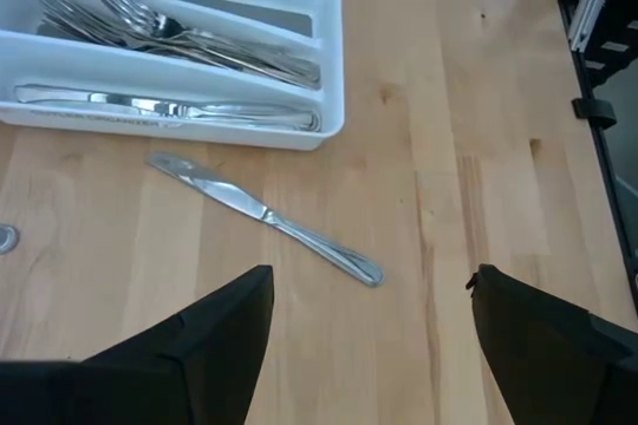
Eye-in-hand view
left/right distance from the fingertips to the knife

left 7.7 cm

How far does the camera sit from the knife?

31.4 cm

